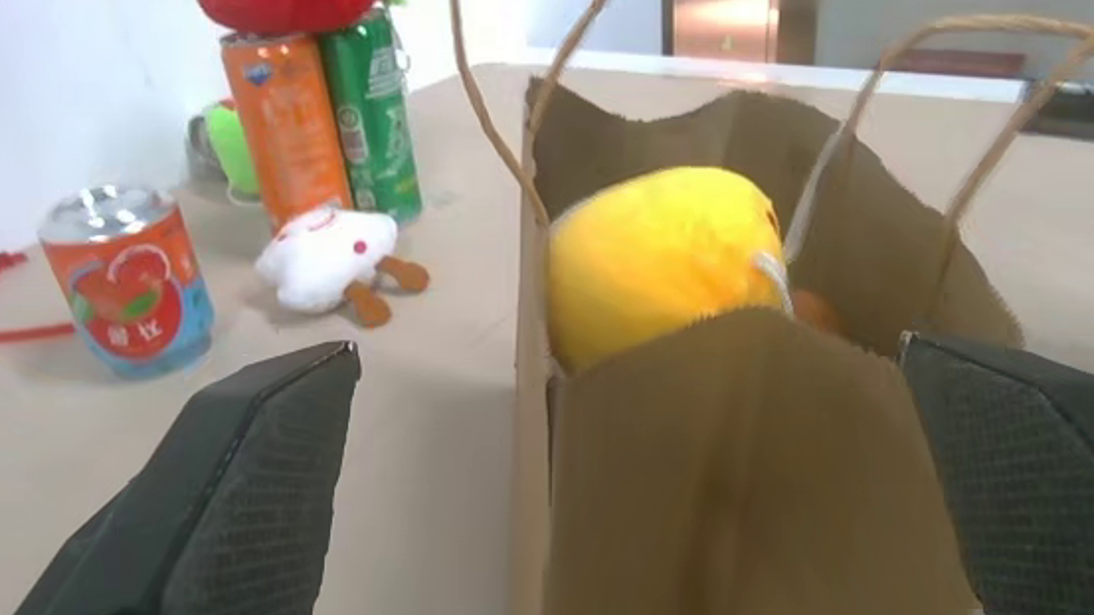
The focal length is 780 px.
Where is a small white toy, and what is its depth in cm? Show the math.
Location: (329, 256)
Endpoints: (295, 310), (394, 221)
Size in the image = sqrt((394 - 295)^2 + (310 - 221)^2) = 133 px
Physical size ≈ 8.0 cm
Depth = focal length * physical size / size in the image = 780 * 8.0 / 133 = 46.9 cm
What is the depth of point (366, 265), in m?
0.444
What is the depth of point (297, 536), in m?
0.079
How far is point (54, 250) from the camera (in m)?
0.366
